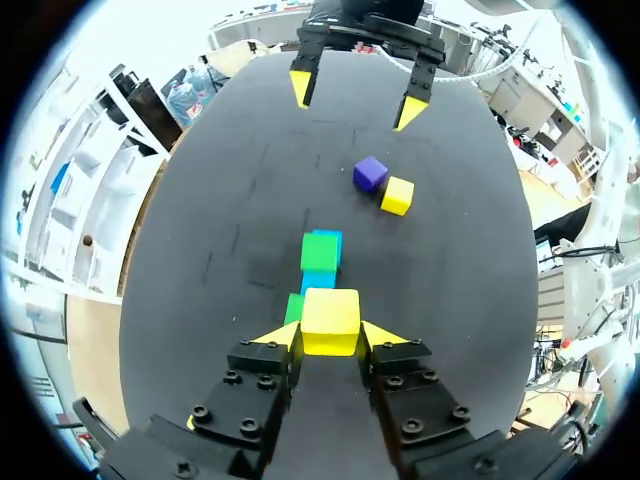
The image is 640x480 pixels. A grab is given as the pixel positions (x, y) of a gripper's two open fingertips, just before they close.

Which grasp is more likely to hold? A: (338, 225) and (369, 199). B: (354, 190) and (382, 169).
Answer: B

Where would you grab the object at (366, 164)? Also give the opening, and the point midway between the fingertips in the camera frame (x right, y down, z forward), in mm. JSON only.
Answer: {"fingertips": [[349, 193], [388, 167]], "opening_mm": 70, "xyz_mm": [51, -83, 257]}

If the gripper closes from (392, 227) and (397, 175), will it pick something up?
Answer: Yes

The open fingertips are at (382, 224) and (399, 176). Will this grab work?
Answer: Yes

